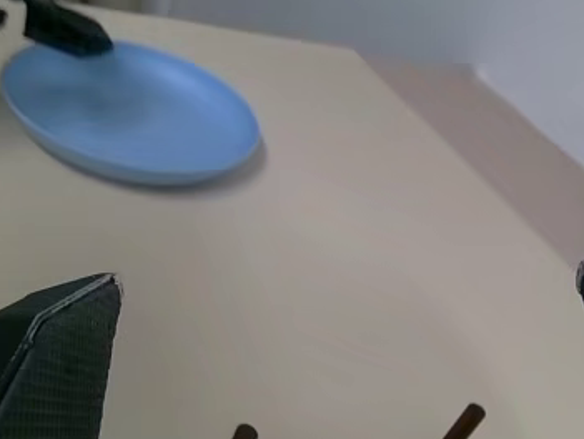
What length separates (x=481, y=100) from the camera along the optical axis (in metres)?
0.827

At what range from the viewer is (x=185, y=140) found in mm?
497

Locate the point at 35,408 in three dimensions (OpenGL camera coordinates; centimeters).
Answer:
(-2.8, -2.0, -7.0)

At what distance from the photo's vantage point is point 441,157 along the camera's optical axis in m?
0.657

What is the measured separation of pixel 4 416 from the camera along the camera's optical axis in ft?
0.206

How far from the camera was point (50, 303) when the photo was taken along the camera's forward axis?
0.079 m

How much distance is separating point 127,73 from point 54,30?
8.4cm

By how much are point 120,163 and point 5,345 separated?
369 millimetres

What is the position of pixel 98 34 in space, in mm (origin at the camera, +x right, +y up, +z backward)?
(-149, 143, -512)

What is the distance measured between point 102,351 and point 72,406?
1.3cm

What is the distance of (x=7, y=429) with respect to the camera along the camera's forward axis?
63 mm

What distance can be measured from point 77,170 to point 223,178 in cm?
10.6

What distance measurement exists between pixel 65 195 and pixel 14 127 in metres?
0.074

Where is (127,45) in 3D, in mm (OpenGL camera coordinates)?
(-139, 146, -561)

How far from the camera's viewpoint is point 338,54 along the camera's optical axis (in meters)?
0.789

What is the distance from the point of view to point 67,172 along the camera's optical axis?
0.426 m

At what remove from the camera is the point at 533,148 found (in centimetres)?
75.5
